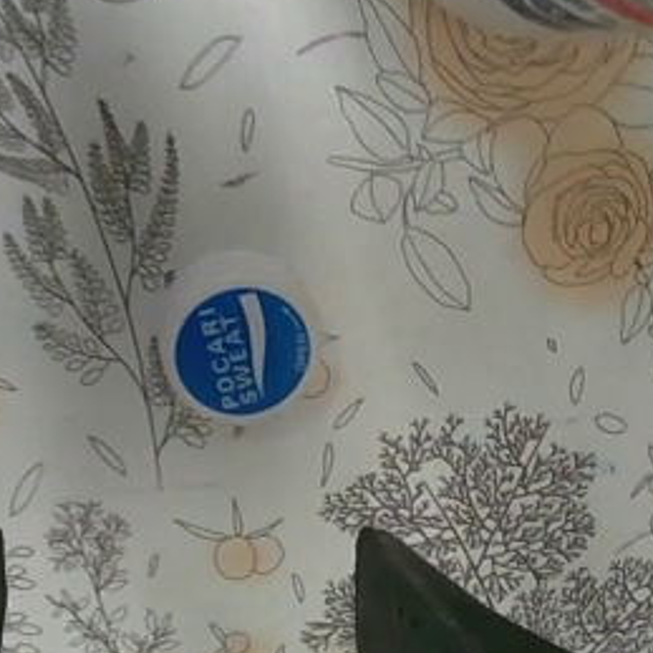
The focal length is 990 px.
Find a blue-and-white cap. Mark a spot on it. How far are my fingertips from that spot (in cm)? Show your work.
Where the fingertips would meet: pixel (175, 544), depth ≈ 14.9 cm
Blue-and-white cap: pixel (240, 346), depth ≈ 17.9 cm
Forward = object depth − fingertip depth = 17.9 − 14.9 = 3.0 cm
Right of the fingertips ≈ 1.1 cm
Down from the fingertips ≈ -3.2 cm
Distance = √(forward² + right² + down²) = √(3.0² + 1.1² + (-3.2)²) = 4.5 cm
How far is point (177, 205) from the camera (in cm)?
18.4
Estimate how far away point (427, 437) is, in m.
0.206
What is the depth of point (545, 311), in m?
0.196
